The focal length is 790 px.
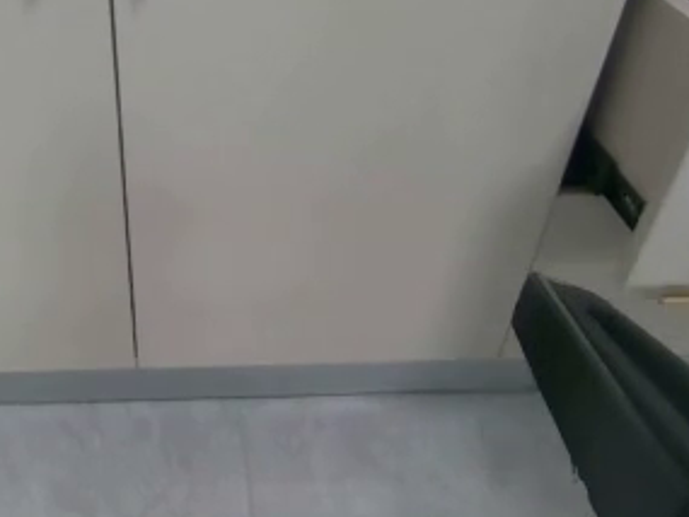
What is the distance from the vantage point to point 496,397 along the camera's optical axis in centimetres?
110.7

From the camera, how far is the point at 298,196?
780mm

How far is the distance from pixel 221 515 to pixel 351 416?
0.24m

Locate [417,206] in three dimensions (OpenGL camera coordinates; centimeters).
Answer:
(6.6, 5.0, -81.2)

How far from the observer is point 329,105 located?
718 mm

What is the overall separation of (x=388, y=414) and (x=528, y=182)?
390 millimetres

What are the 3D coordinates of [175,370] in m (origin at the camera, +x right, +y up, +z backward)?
(-0.221, -0.146, -1.014)

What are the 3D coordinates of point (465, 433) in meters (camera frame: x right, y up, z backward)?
(0.149, -0.224, -1.047)

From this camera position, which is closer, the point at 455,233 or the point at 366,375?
the point at 455,233

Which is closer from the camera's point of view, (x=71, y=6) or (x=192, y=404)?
(x=71, y=6)

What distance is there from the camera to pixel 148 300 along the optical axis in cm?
84.1

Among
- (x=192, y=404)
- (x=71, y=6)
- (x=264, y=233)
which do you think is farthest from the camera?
(x=192, y=404)

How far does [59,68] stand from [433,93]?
32.1 centimetres

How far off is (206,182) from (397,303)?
10.63 inches

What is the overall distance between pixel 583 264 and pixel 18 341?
62.2 cm

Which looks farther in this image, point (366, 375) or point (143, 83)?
point (366, 375)

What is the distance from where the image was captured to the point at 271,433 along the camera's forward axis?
40.29 inches

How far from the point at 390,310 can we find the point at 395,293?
2.6 centimetres

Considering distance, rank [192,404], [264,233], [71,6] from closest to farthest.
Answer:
1. [71,6]
2. [264,233]
3. [192,404]

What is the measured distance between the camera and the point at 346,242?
2.720 ft

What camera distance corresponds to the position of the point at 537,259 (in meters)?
0.89

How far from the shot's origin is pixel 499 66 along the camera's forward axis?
72.5 centimetres

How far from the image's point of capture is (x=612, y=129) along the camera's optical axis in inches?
30.39
